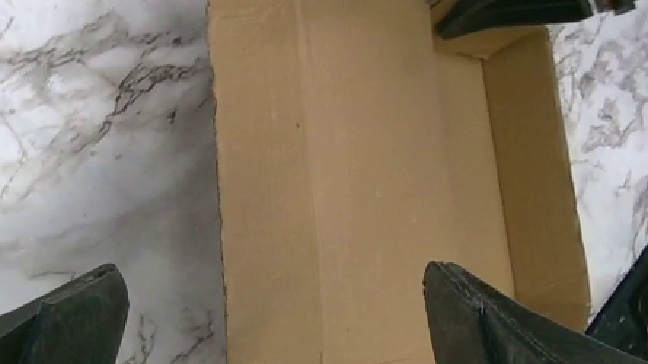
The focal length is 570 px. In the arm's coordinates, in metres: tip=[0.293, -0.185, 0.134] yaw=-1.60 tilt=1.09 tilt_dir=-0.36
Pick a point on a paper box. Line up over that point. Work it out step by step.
Paper box: at (386, 149)
Going straight down, the gripper lands at: (135, 275)
Error right in the image ≈ 0.097 m
Error up in the image ≈ 0.057 m
Image right, in the arm's axes = (cos(yaw), sin(yaw)) = (cos(-1.60), sin(-1.60)) = (-0.029, -1.000)
Image up, in the arm's axes = (-sin(yaw), cos(yaw)) = (1.000, -0.029)
Move = error right × image right + error up × image up = 0.097 × (-0.029, -1.000) + 0.057 × (1.000, -0.029) = (0.054, -0.099) m
Target = tip + move = (0.293, -0.185) + (0.054, -0.099) = (0.347, -0.284) m
Distance to move = √(0.054² + (-0.099)²) = 0.113 m
Lined up before the move (within 0.02 m)? 0.113 ≥ 0.02, so no
